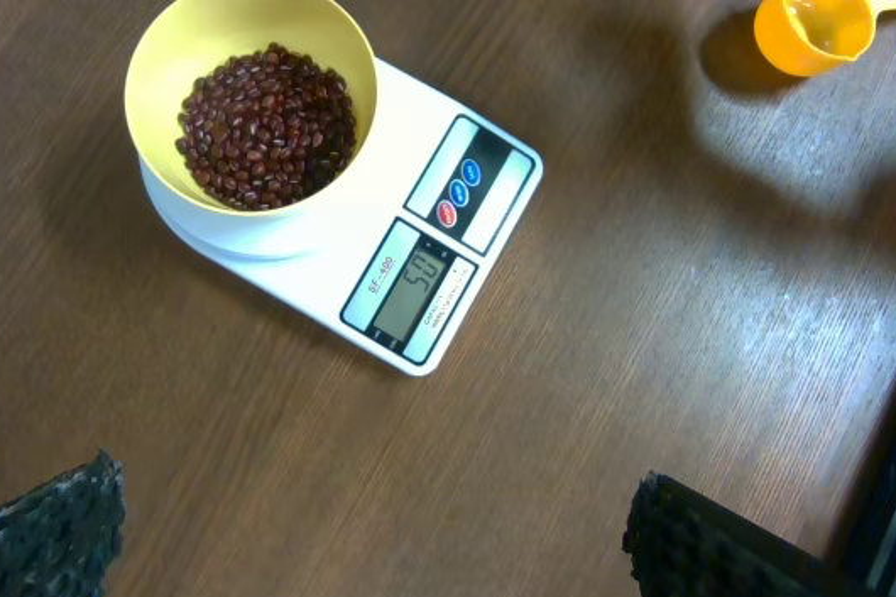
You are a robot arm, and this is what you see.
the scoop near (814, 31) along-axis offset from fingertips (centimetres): 32.3
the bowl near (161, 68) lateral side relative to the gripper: left
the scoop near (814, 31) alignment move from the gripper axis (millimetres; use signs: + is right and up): (+277, +77)
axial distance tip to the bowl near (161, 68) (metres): 0.226
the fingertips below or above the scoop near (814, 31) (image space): below
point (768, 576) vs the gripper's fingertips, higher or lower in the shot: lower
